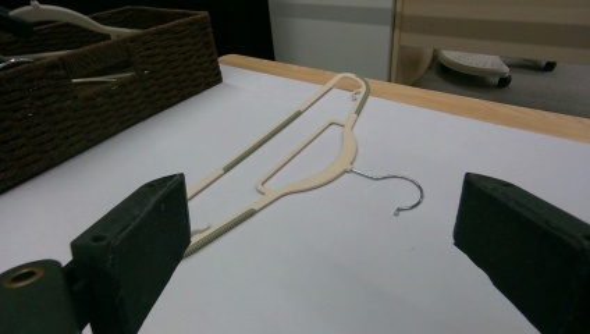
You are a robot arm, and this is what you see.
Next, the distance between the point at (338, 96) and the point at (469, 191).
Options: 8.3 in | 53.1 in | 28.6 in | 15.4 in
15.4 in
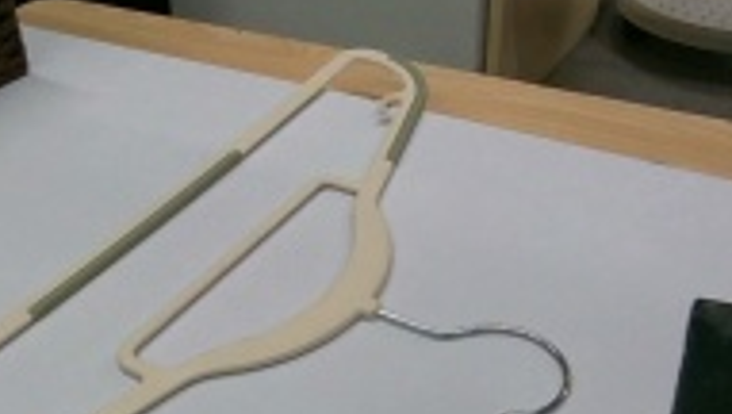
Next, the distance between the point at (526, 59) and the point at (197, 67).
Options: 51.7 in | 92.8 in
51.7 in
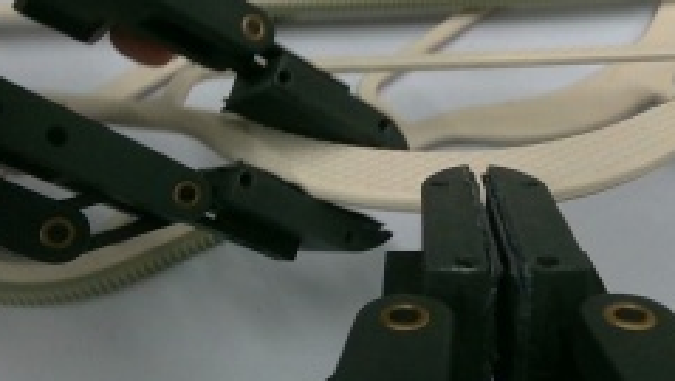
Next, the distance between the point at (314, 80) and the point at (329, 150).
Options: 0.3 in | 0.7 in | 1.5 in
0.7 in
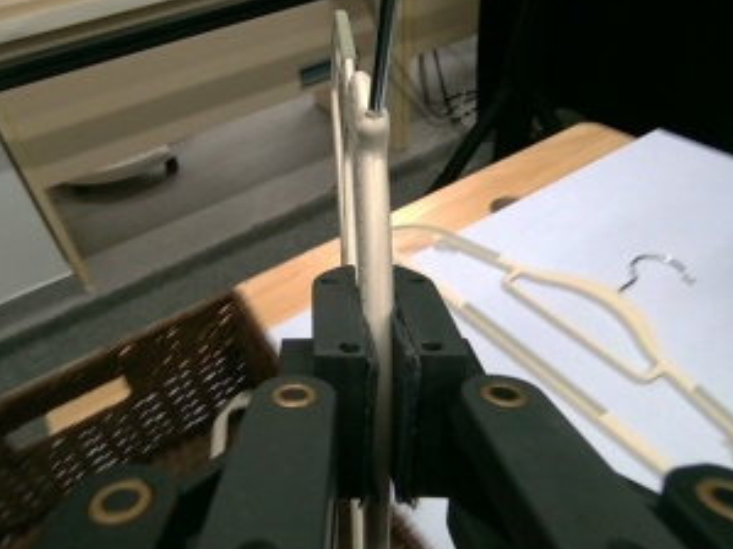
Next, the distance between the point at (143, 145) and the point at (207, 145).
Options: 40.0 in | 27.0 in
27.0 in
